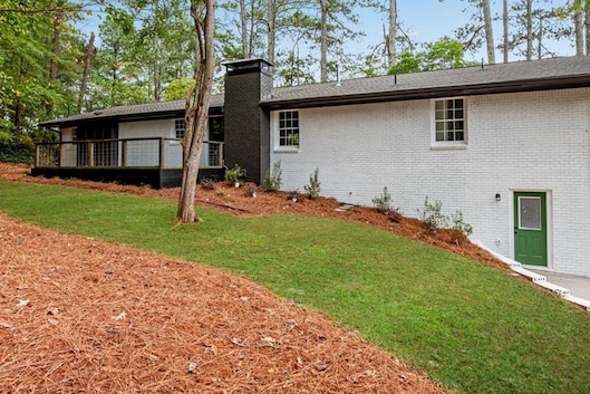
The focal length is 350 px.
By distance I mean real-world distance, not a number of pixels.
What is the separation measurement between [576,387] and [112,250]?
5.27 m

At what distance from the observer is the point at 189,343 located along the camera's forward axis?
8.32 feet

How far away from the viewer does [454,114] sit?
9.68 metres

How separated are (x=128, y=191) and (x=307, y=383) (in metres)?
10.1

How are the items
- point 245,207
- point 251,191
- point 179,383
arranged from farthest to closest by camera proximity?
point 251,191, point 245,207, point 179,383

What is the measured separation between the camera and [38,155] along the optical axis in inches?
561

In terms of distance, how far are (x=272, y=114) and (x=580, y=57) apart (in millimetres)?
9492

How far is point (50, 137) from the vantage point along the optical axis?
23002 mm

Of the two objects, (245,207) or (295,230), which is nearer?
(295,230)

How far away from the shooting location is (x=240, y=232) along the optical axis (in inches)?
264

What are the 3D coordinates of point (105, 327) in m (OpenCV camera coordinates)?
(-1.34, 0.92, 2.57)

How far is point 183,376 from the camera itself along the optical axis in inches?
86.0

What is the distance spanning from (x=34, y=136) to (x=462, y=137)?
79.0 feet

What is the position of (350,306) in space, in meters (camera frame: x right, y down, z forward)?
(0.60, 1.17, 3.77)

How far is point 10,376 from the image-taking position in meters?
2.01

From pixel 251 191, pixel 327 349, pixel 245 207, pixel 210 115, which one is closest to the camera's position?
pixel 327 349

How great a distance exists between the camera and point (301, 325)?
120 inches

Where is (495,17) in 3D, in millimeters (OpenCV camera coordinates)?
(10696, -9572, 17652)

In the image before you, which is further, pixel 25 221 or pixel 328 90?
pixel 328 90

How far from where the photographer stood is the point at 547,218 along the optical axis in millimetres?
8458

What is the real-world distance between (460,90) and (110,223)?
8932mm

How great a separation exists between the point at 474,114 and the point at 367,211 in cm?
395

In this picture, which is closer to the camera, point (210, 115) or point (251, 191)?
point (251, 191)
